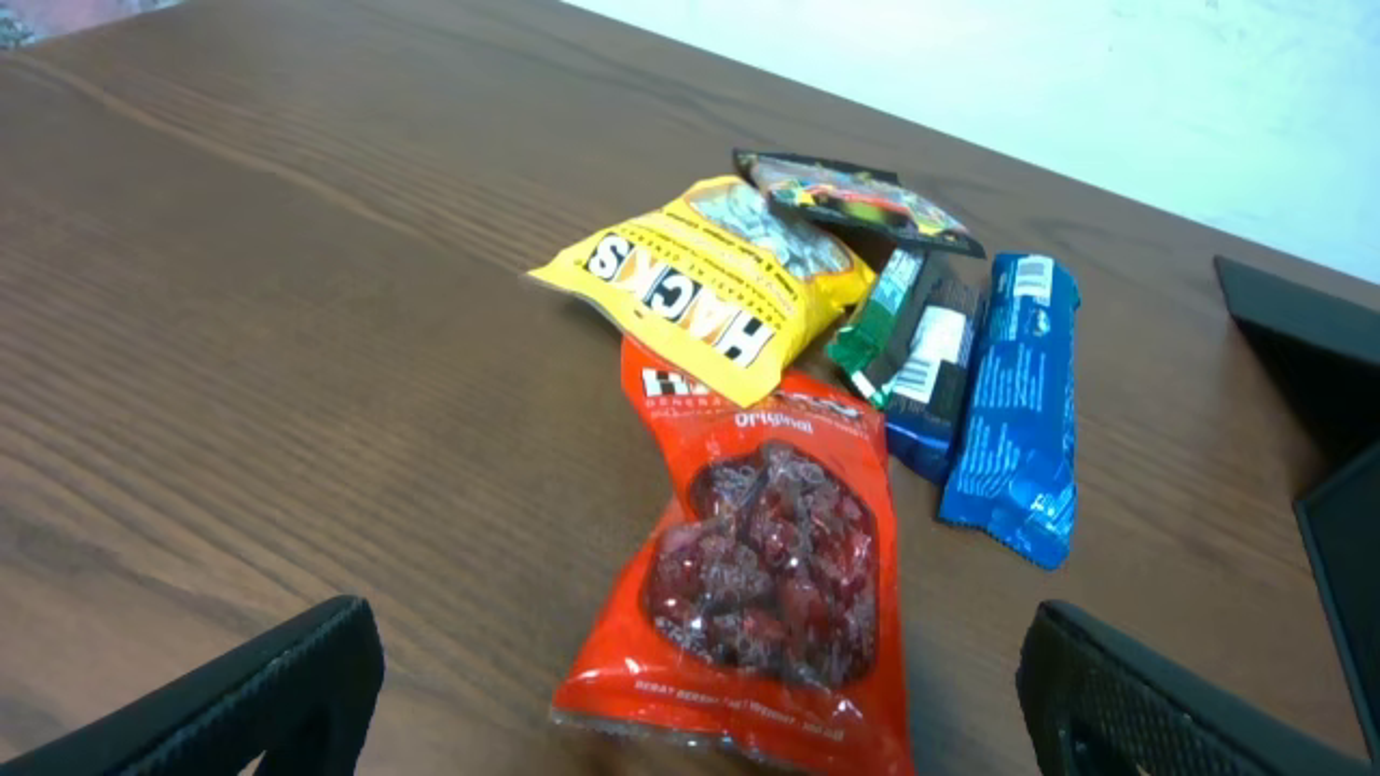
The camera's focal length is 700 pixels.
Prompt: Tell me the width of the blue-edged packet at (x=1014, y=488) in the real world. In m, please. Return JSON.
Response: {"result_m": 0.04}

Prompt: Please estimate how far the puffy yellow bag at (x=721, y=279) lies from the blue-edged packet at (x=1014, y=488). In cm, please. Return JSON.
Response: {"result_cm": 14}

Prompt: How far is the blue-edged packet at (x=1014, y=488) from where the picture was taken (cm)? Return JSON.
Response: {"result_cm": 27}

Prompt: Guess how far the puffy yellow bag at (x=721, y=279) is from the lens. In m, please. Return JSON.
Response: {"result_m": 0.29}

